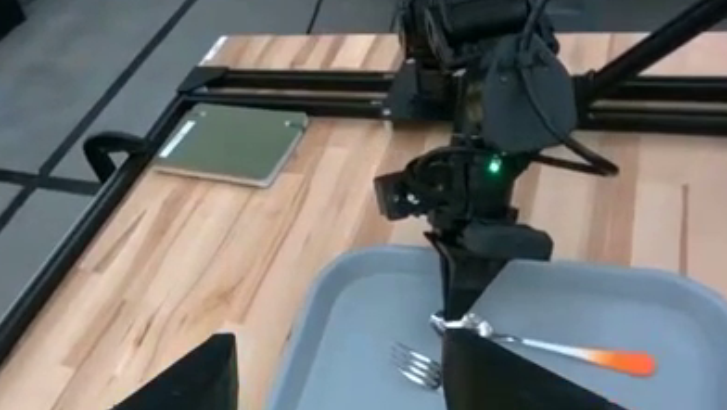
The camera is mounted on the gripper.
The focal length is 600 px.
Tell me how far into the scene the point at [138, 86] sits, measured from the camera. ~2606 millimeters.
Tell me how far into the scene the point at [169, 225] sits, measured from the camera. ~699 millimeters.
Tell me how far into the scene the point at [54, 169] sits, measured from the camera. ~2269 millimeters.
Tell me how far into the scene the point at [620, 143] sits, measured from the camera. ~679 millimeters.
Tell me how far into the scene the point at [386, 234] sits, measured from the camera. ~639 millimeters.
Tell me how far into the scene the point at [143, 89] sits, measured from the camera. ~2575 millimeters.
